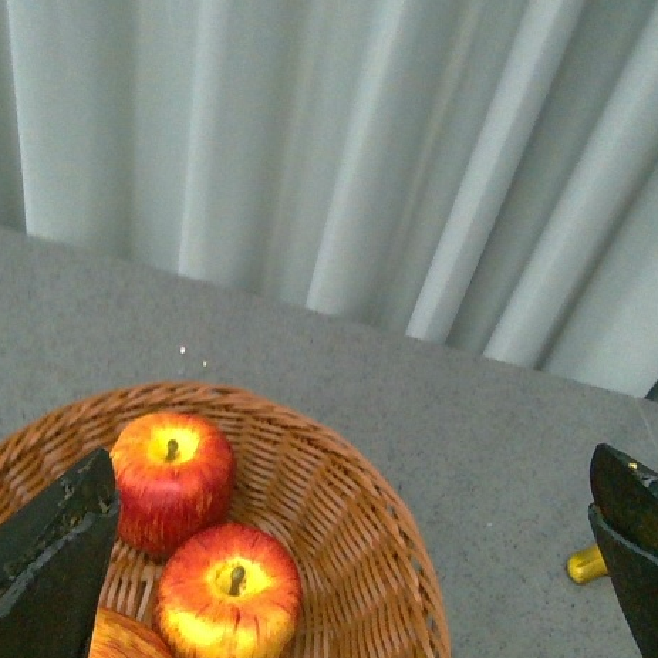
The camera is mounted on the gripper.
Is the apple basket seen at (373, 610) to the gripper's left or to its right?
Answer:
right
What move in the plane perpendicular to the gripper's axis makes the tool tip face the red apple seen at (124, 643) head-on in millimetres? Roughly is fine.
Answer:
73 mm to the left, then 145 mm down
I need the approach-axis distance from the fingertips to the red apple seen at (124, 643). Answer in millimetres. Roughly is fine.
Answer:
53 mm
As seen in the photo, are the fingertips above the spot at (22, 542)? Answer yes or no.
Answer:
yes
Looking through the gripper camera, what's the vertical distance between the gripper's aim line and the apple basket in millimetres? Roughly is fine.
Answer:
190 mm down
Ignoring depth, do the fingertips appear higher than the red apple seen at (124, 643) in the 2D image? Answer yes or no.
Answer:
yes
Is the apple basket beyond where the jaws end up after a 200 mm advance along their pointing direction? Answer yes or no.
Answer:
no
